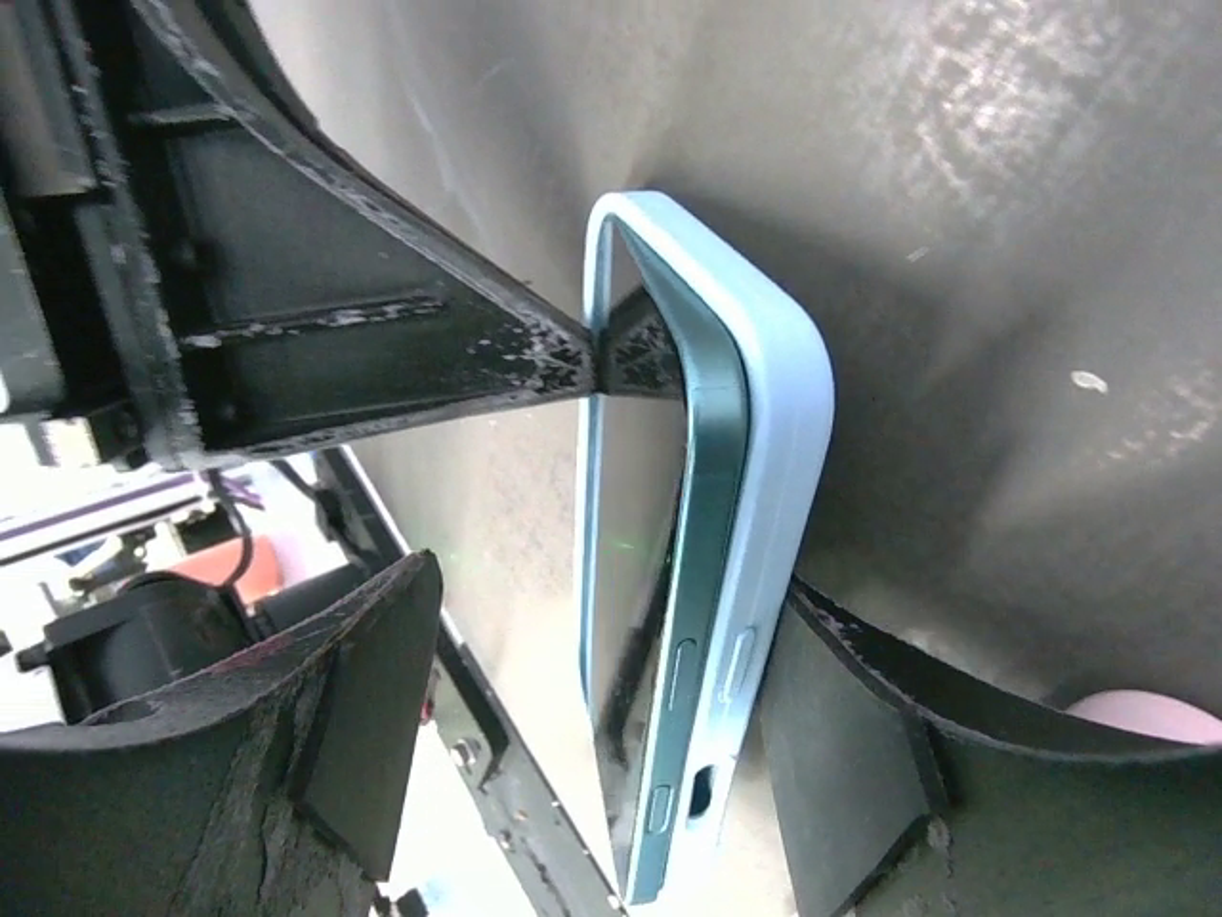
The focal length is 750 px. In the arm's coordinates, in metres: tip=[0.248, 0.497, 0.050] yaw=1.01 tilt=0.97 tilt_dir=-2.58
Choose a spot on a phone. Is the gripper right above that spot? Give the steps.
Phone: at (707, 430)
Spot straight below the gripper: (705, 515)
Error right in the picture ≈ 0.038 m
Error up in the picture ≈ 0.047 m
Picture right, in the arm's axes = (cos(yaw), sin(yaw)) = (cos(1.01), sin(1.01)) = (0.532, 0.847)
Picture up, in the arm's axes = (-sin(yaw), cos(yaw)) = (-0.847, 0.532)
Move = error right * picture right + error up * picture up = 0.038 * (0.532, 0.847) + 0.047 * (-0.847, 0.532) = (-0.020, 0.057) m
Target = tip + move = (0.248, 0.497) + (-0.020, 0.057) = (0.228, 0.554) m
Length of the move = sqrt((-0.020)^2 + 0.057^2) = 0.060 m
Lined up (within 0.02 m)? 0.060 >= 0.02, so no
